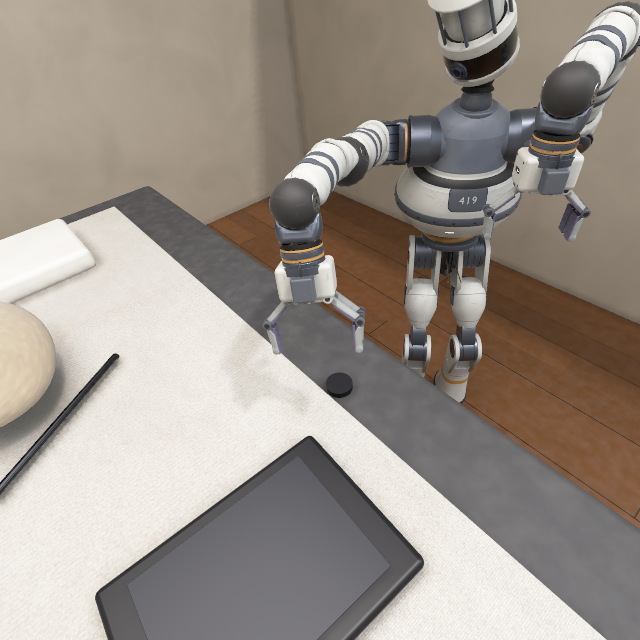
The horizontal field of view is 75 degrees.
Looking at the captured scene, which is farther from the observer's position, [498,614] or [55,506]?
[55,506]

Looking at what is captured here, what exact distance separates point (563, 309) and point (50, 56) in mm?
2810

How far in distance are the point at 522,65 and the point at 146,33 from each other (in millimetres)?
1907

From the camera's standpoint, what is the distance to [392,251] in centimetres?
256.0

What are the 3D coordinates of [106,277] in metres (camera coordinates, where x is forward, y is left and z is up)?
(1.312, 0.678, 0.135)

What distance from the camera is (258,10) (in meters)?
2.53

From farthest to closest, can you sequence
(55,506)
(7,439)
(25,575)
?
1. (7,439)
2. (55,506)
3. (25,575)

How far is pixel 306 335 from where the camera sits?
3.477 ft

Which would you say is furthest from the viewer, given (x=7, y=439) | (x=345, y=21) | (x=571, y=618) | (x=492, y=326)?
(x=345, y=21)

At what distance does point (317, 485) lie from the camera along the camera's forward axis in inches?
28.58

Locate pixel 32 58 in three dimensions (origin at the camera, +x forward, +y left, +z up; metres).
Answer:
(1.967, 1.369, 1.246)

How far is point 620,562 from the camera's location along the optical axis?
0.64m

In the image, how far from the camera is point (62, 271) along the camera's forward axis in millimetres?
1299

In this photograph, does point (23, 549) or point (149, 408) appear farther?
point (149, 408)

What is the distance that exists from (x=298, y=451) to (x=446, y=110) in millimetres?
833

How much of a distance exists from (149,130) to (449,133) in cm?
211.3

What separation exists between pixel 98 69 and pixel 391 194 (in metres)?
1.81

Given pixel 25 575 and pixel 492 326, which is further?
pixel 492 326

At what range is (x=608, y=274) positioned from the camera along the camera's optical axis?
6.388 feet

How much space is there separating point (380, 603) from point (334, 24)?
2.83m

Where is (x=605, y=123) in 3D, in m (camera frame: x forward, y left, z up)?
(1.662, -1.149, 0.791)

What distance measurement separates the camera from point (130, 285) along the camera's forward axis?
1.27 meters

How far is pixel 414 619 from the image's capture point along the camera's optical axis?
1.967ft
